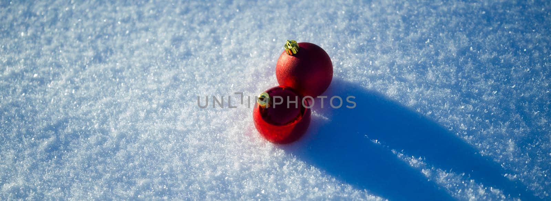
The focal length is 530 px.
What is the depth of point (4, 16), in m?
0.757
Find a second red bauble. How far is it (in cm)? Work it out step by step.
Pixel: (304, 68)
Edges: (281, 54), (330, 83)
Size in pixels = √((330 - 281)² + (83 - 54)²) = 57 px
Actual size ≈ 6.2 cm
Distance = focal length · actual size / size in pixels = 530 · 6.2 / 57 = 57.6 cm
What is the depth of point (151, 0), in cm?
75.8
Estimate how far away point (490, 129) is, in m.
0.581
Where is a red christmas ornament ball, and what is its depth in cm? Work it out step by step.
Pixel: (281, 115)
Edges: (261, 94), (300, 136)
Size in pixels = √((300 - 261)² + (136 - 94)²) = 57 px
Actual size ≈ 5.9 cm
Distance = focal length · actual size / size in pixels = 530 · 5.9 / 57 = 54.9 cm
